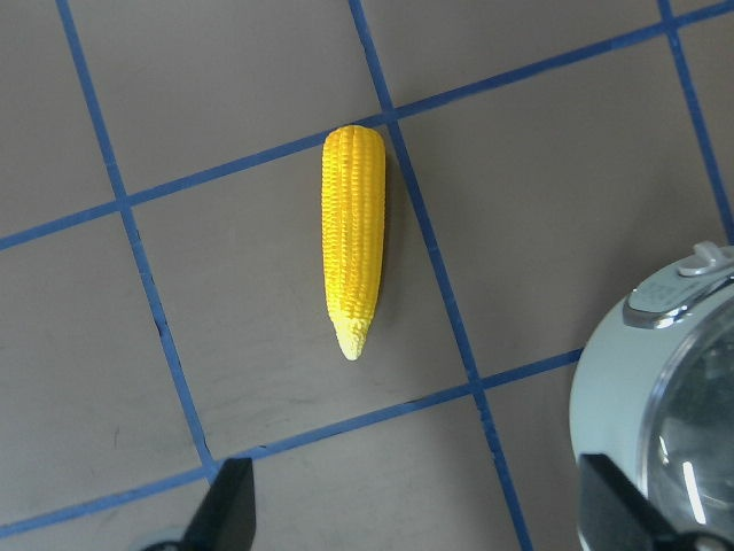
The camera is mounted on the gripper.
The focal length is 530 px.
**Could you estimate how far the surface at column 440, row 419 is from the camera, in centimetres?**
46.7 cm, roughly.

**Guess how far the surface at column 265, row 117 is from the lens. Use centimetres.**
Its depth is about 46.2 cm.

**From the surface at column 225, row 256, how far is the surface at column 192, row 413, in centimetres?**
14.3 cm or so.

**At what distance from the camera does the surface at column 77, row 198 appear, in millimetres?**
Somewhere near 468 mm.

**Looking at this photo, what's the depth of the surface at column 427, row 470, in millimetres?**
It's about 469 mm away.

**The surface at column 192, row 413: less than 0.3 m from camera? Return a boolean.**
false

